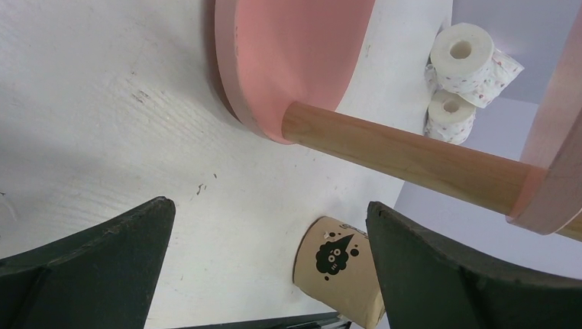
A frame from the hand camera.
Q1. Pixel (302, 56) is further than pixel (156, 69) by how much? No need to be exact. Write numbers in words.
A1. three inches

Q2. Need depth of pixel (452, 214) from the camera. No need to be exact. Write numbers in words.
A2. thirty-five inches

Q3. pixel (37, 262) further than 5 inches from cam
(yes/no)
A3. no

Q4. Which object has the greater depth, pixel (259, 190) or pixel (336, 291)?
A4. pixel (336, 291)

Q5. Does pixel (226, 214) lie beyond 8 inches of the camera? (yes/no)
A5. yes

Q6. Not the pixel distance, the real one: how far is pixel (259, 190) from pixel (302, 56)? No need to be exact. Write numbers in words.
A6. five inches

